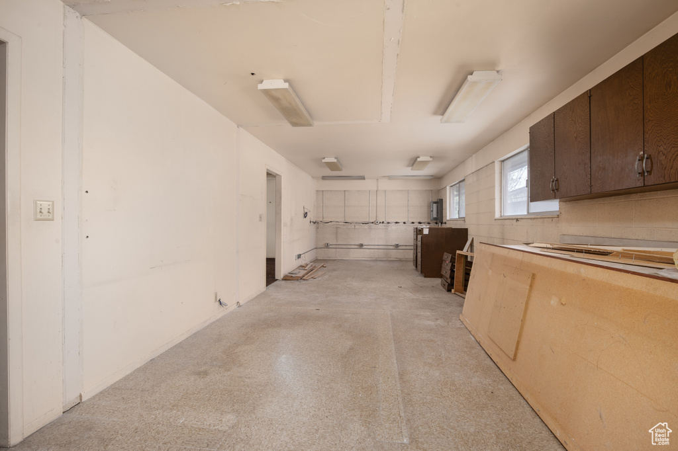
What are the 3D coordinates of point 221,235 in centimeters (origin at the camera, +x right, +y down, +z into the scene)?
(-149, 13, 323)

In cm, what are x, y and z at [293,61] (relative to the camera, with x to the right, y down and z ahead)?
(-39, -139, 217)

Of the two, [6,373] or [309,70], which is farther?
[309,70]

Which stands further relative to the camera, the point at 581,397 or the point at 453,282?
the point at 453,282

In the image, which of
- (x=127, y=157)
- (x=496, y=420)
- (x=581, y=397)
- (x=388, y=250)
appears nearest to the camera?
(x=581, y=397)

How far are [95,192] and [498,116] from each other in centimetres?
422

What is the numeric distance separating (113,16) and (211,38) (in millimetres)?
587

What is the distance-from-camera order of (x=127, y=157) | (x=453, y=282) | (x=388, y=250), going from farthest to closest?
(x=388, y=250) > (x=453, y=282) > (x=127, y=157)

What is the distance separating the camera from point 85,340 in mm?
1701

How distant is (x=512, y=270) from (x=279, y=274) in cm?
427

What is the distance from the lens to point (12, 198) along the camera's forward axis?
137 cm

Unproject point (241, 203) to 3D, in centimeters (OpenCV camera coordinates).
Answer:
(-140, -32, 365)

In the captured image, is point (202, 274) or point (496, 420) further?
point (202, 274)

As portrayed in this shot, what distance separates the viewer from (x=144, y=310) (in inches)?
84.6

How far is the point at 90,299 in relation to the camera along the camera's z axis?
173 centimetres

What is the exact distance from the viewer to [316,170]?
682 centimetres

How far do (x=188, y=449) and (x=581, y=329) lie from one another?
217cm

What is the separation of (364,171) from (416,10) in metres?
5.36

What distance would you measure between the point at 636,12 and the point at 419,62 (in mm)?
1319

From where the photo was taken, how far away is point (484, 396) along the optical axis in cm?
172

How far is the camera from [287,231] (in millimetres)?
5746

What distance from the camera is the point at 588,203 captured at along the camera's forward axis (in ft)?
8.02

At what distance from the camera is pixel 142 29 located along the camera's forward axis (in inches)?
71.3
